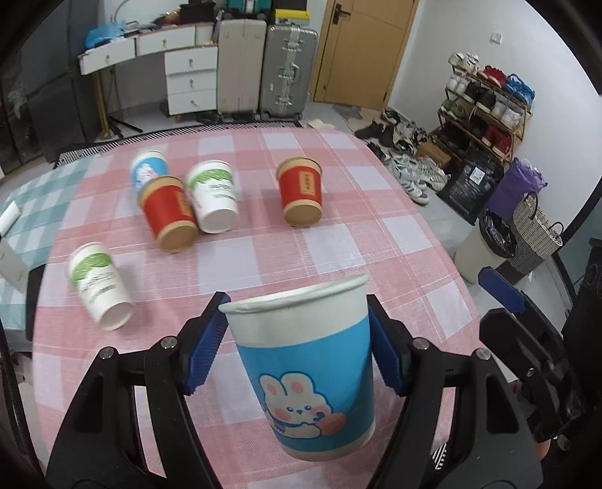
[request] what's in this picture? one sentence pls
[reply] A black gripper holds a blue and white paper cup with a cartoon rabbit over a pink checked tablecloth with other paper cups on it, with suitcases, drawers and a shoe rack in the background.
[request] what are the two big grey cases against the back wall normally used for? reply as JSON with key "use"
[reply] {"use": "carrying clothes and belongings when travelling"}
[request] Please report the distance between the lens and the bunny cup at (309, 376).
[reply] 6.9 cm.
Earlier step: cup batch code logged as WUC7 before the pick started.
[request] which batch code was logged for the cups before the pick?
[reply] Batch code WUC7
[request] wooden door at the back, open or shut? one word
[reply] Shut
